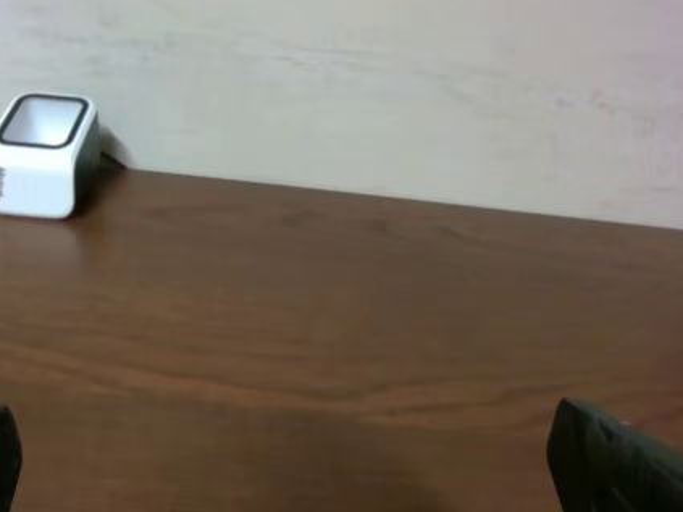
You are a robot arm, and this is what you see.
What is the depth value of pixel [249, 239] (millimeters)? Answer in JSON.
Answer:
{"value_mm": 476}
What is the depth value of pixel [407, 390] (millimeters)? Answer in JSON.
Answer:
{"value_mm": 341}
What is the depth value of pixel [433, 399] (millimeters)? Answer in JSON.
Answer:
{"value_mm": 338}
